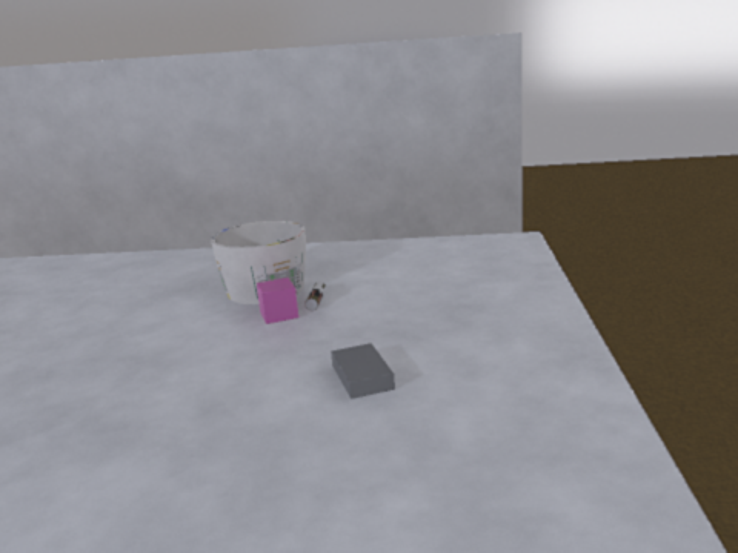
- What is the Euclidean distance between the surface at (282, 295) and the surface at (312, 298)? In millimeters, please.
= 39
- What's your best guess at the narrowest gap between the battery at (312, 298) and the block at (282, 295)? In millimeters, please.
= 11
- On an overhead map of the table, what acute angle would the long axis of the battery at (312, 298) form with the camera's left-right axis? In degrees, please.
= 83
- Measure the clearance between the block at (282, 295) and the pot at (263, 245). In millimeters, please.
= 17
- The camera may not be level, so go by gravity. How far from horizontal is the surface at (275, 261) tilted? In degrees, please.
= 84
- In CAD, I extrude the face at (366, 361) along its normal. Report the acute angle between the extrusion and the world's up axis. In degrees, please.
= 0
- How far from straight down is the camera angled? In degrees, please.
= 70
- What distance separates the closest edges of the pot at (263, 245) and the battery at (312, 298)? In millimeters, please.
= 17
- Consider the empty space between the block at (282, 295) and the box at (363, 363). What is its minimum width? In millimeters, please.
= 121
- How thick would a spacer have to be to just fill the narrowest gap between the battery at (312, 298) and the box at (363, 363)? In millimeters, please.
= 131
